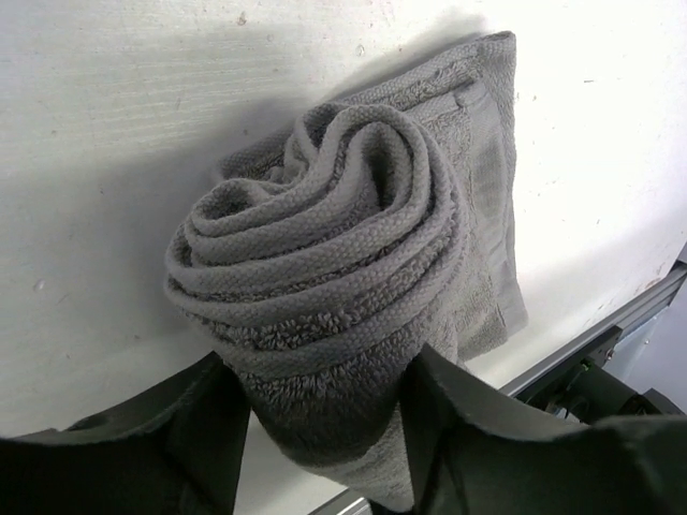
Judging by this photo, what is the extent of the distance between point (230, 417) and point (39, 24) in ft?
0.338

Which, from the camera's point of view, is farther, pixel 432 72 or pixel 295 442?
pixel 432 72

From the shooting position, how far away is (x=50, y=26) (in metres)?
0.093

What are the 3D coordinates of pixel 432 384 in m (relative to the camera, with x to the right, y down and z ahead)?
(0.018, 0.027, 0.093)

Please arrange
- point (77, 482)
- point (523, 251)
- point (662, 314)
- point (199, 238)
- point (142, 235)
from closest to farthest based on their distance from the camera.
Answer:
point (77, 482), point (199, 238), point (142, 235), point (523, 251), point (662, 314)

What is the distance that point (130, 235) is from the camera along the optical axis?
12.6 cm

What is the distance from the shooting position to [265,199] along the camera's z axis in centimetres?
10.0

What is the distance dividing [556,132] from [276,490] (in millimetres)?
265

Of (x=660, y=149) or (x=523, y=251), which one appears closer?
(x=523, y=251)

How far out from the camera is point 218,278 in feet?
0.300

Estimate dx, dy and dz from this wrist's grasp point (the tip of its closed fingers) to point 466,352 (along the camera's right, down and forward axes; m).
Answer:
(0.076, 0.029, 0.098)

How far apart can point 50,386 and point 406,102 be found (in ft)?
0.504

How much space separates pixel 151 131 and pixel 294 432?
90 mm

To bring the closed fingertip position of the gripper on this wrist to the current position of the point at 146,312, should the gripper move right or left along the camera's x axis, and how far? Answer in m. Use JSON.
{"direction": "left", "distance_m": 0.061}

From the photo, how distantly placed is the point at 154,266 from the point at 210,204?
0.047m

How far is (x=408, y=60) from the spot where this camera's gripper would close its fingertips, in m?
0.103

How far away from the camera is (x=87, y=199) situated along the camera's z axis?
0.375ft

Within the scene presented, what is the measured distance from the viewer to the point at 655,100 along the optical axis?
288mm

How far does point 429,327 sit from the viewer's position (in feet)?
0.351

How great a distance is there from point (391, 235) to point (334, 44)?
0.077 m

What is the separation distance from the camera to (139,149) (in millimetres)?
116

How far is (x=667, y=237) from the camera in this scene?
477 mm

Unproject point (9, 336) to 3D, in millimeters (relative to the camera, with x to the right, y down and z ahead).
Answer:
(-99, 22, 120)

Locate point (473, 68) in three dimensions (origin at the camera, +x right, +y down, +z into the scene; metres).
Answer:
(0.046, -0.072, 0.156)

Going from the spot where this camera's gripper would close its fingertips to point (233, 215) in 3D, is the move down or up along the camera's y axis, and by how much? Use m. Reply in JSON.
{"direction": "up", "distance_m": 0.036}

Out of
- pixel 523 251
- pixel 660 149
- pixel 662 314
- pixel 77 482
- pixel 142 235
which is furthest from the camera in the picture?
pixel 662 314

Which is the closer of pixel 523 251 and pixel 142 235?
pixel 142 235
